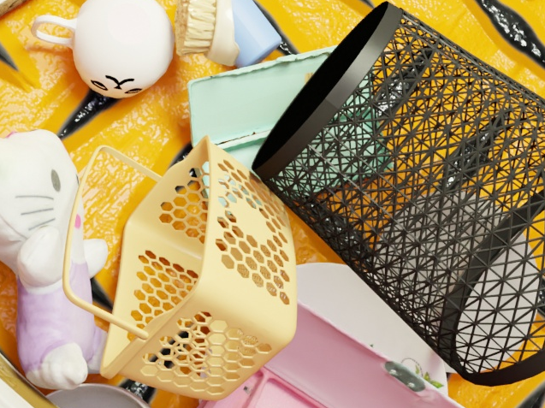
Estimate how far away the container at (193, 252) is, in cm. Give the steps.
Edge pixels: (203, 137), (201, 399)
True size ≈ 20.1 cm
Apparent size = √((203 − 201)² + (399 − 137)²) = 262 px
Focal length ≈ 790 px
Distance = focal length × true size ÷ apparent size = 790 × 20.1 ÷ 262 = 60.6 cm
